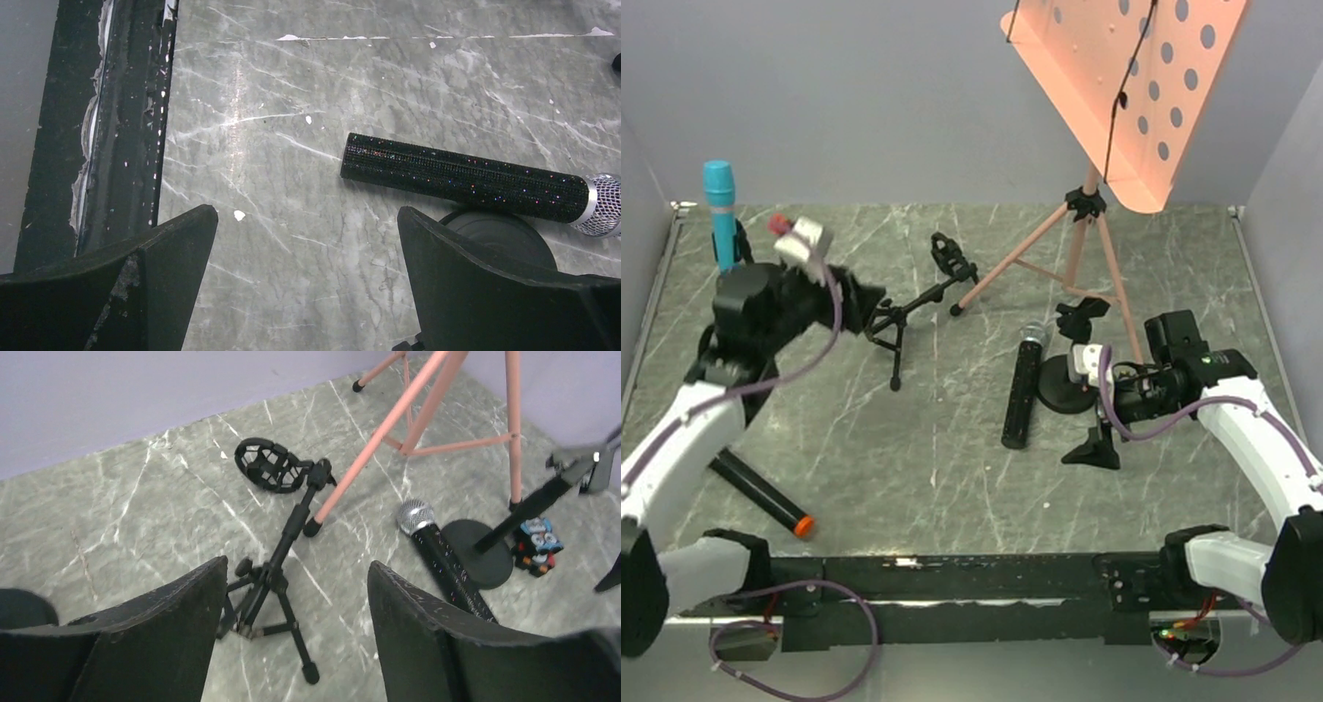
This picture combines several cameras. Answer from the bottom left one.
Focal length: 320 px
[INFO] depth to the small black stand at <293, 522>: 34.8 cm
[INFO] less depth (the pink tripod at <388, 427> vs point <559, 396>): the pink tripod at <388, 427>
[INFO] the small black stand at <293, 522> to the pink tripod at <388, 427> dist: 15.3 cm
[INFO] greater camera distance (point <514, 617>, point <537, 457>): point <537, 457>
